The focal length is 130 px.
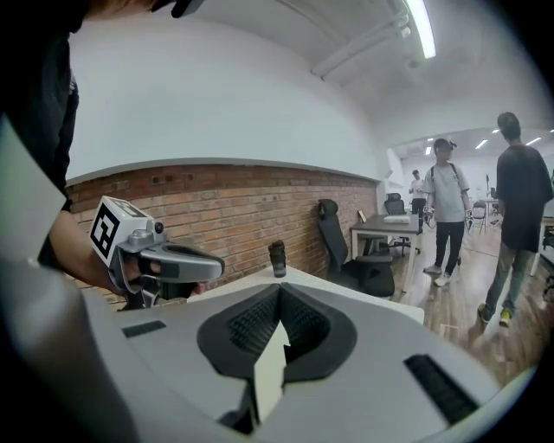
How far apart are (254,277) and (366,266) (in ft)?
2.40

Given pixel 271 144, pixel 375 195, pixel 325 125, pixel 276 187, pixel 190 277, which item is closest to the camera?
pixel 190 277

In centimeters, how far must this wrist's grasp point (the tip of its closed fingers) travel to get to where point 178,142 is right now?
73.4

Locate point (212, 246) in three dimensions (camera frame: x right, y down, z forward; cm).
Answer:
(-38.6, 15.3, 70.9)

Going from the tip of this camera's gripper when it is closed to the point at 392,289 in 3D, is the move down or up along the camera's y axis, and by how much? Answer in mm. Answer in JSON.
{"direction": "down", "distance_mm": 475}

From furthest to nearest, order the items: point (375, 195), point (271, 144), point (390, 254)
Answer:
point (375, 195), point (390, 254), point (271, 144)

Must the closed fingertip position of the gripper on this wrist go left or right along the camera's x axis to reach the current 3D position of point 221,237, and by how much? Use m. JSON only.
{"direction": "left", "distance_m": 0.336}

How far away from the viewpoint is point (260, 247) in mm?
888

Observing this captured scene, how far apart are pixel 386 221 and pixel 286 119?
1.69 meters

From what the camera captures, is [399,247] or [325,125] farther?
[399,247]

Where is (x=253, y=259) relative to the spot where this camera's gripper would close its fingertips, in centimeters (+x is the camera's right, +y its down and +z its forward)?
(-16.7, 21.2, 74.8)

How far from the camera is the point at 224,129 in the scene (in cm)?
60.2

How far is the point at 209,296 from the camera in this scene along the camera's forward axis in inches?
21.69

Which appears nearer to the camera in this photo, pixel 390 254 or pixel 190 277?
pixel 190 277

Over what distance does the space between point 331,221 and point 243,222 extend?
798 millimetres

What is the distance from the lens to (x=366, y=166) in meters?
1.69

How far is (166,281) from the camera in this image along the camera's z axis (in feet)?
0.41

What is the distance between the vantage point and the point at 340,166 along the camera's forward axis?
48.54 inches

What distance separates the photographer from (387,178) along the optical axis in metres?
2.25

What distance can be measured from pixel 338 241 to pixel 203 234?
1.06m

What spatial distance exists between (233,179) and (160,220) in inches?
18.71

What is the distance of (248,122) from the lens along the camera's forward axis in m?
0.68

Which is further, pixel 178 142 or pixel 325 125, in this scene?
pixel 325 125

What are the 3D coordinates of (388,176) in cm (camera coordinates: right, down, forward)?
(224.9, -90.4, 217.3)

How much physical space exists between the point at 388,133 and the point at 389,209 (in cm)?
153.1

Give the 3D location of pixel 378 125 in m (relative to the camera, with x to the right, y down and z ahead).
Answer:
(2.023, -1.911, 1.938)

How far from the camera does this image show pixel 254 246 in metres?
0.86
